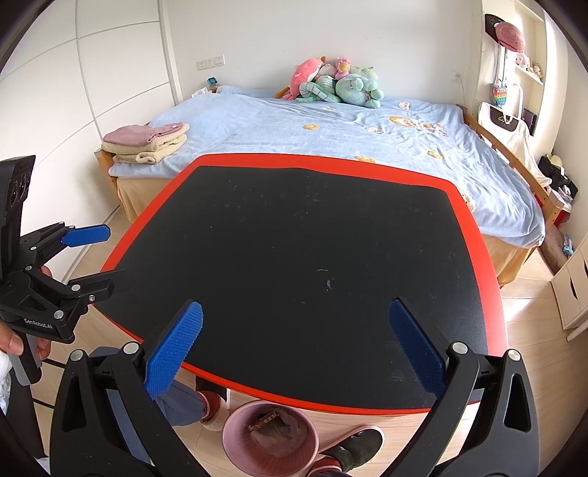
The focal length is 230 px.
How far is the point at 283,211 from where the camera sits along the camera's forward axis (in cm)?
41.2

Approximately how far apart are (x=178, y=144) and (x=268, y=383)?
925 mm

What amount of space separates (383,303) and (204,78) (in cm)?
200.4

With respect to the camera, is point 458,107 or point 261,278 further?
point 458,107

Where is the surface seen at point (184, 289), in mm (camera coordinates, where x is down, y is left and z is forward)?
(77, 163, 306)

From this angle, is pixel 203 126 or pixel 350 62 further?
pixel 350 62

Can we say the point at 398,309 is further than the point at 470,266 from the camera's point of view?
No

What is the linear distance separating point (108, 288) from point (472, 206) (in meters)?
0.774

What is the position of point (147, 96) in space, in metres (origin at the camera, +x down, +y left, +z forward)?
(-1.114, 1.151, 1.238)

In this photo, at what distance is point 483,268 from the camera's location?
0.293 m

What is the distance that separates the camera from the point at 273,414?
0.503m

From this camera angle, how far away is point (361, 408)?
0.188m

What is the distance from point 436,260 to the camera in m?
0.316

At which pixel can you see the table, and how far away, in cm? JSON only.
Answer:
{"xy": [453, 263], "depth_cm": 30.8}

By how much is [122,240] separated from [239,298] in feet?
1.030

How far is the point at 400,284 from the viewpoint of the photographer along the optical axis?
0.963ft

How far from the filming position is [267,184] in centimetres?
47.5

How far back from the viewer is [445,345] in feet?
0.217
